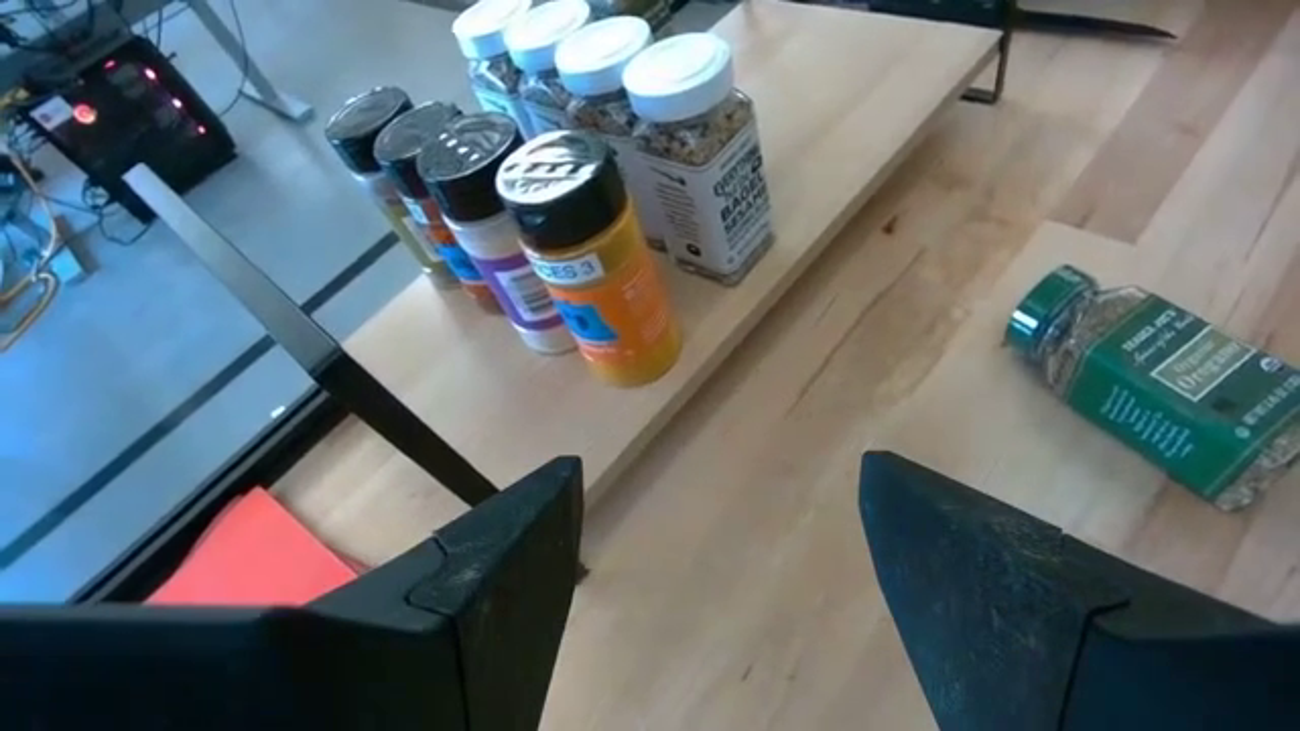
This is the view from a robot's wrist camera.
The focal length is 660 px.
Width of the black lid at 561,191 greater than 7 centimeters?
no
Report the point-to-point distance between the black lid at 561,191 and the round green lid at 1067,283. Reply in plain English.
That's roughly 22.1 centimeters.
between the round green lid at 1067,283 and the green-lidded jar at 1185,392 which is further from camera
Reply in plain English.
The round green lid is the farther one.
